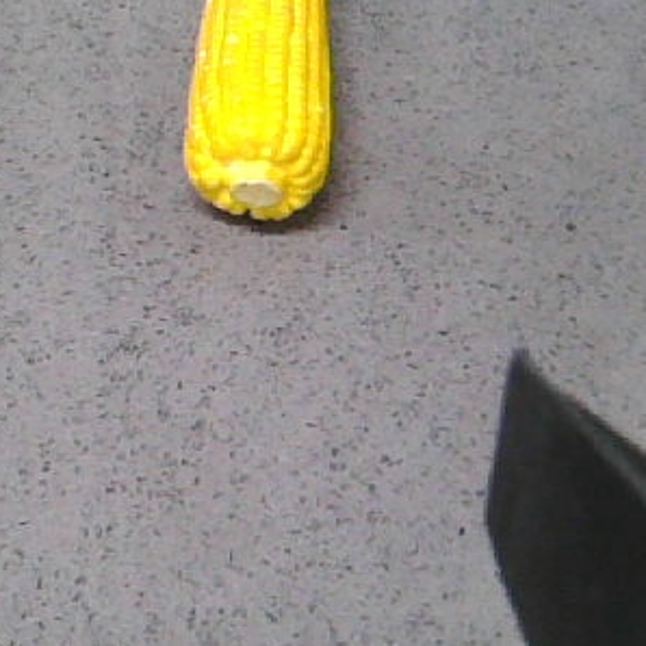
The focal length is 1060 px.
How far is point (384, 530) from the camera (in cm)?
30.7
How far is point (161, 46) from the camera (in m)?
0.450
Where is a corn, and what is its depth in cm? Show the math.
Position in the image: (261, 61)
Edge pixels: (195, 50), (333, 64)
Apparent span = √((333 - 195)² + (64 - 50)²) = 139 px
Real span ≈ 5.1 cm
Distance from the camera = focal length · real span / apparent span = 1060 · 5.1 / 139 = 38.9 cm
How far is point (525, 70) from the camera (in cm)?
45.1
